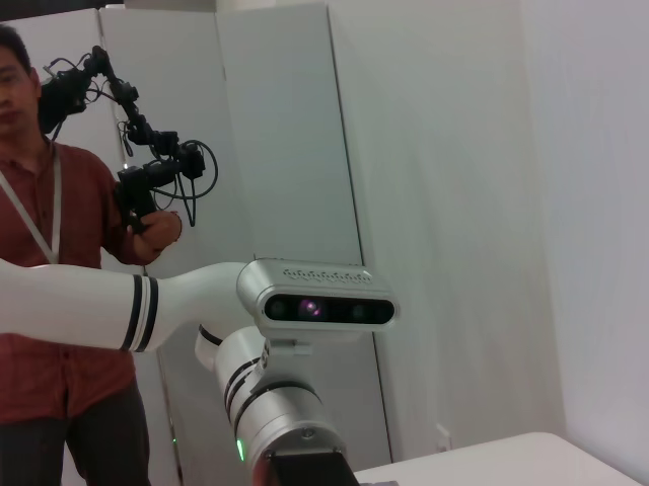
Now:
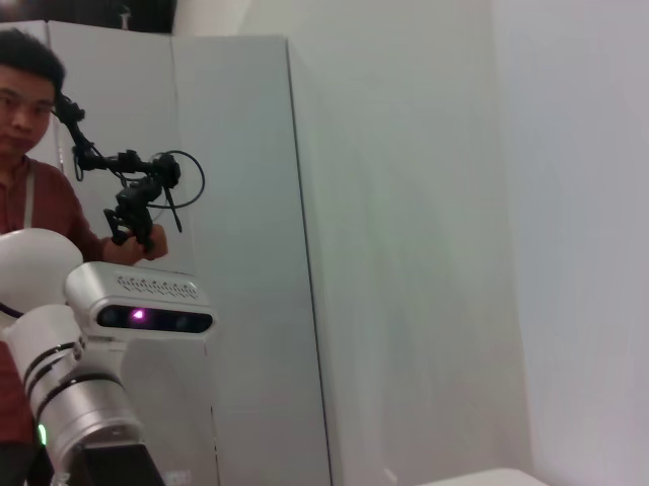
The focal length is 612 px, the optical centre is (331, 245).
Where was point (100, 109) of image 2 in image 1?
[154, 90]
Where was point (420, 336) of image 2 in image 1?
[465, 300]
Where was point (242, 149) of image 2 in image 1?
[289, 120]
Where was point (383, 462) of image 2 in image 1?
[435, 416]
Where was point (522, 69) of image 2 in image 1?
[549, 62]
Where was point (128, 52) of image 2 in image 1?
[175, 31]
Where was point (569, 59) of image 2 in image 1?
[591, 56]
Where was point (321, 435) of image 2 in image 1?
[376, 390]
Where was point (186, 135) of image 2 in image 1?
[234, 109]
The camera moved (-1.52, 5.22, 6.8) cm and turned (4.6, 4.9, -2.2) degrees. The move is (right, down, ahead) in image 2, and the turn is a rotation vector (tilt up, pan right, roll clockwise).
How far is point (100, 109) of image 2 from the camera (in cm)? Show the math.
Match in image 1: (154, 90)
Lens distortion: small
Without the rotation = (154, 90) rotated by (-4.6, -4.9, 2.2) degrees = (105, 130)
Parallax in y = 130 - 109 = 21 px
Pixels from centre = 130 - 245 = -115 px
Depth = (focal length * move down - pixels from centre * move ahead) / parallax = (612 * 5.22 - (-115) * 6.8) / 21 = (3194.64 - (-782)) / 21 = 3976.64 / 21 = 189.4 cm
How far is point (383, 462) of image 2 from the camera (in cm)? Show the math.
Match in image 1: (435, 416)
Lens distortion: small
Without the rotation = (435, 416) rotated by (-4.6, -4.9, 2.2) degrees = (376, 471)
Parallax in y = 471 - 462 = 9 px, too small to triangulate
Depth ~ 166.1 cm
